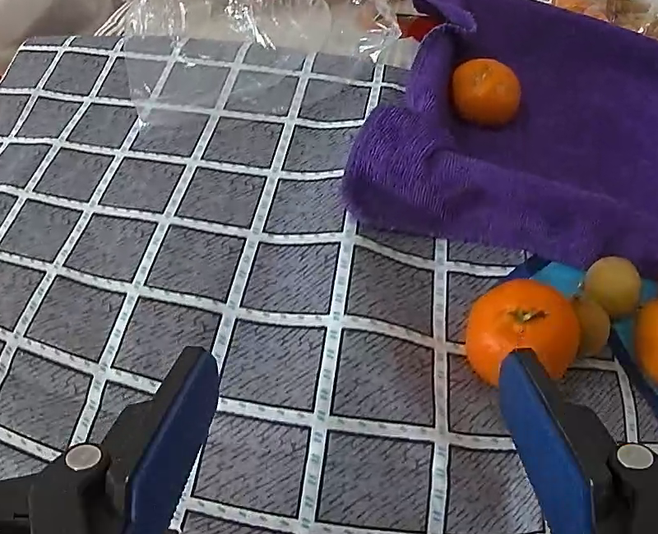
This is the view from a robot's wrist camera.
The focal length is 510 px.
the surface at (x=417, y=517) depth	0.151 m
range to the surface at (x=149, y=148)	0.250 m
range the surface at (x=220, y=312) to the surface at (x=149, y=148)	0.109 m
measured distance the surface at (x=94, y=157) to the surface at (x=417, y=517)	0.228 m
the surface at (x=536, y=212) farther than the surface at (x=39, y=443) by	0.045 m
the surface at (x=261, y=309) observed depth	0.200 m
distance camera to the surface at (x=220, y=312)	0.197 m
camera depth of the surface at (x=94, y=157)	0.245 m
